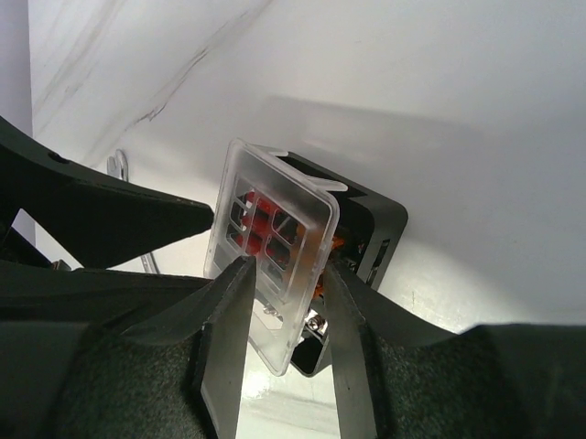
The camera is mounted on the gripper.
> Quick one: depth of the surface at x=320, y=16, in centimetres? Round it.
19
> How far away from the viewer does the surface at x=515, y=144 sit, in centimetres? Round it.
13
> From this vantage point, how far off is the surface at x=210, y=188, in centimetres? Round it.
26
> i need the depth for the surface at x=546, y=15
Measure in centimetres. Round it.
12
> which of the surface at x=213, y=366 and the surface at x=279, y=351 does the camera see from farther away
surface at x=279, y=351
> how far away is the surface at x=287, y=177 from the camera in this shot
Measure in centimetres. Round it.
16
